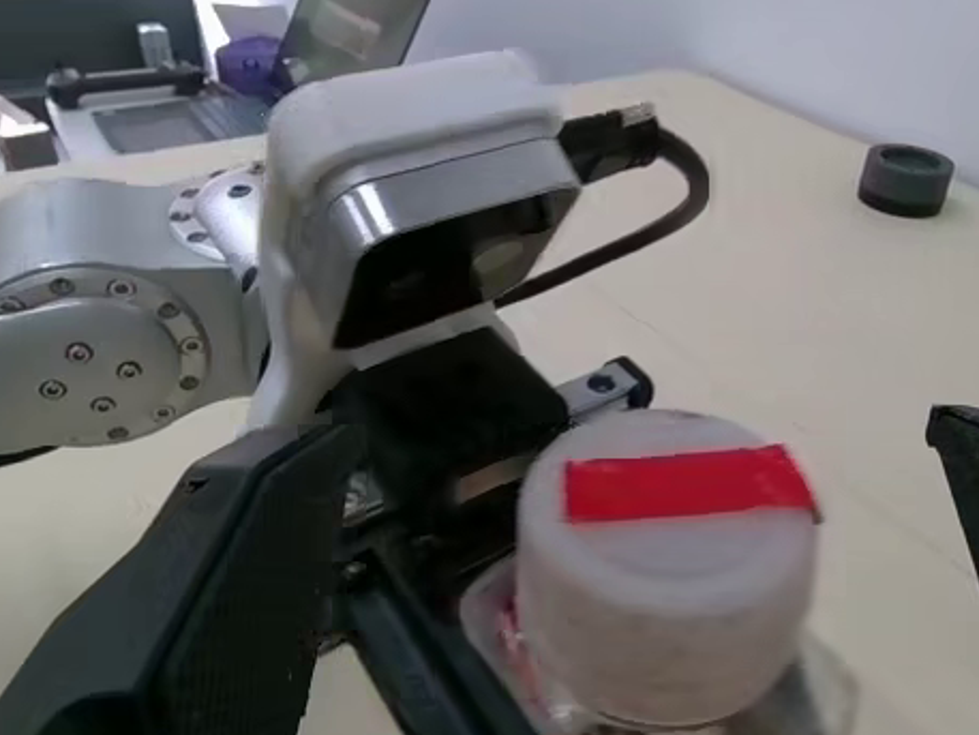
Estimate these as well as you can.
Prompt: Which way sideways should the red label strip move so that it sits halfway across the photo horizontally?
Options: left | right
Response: left

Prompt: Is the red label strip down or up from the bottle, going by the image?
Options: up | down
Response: up

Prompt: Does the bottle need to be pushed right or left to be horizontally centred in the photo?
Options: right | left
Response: left

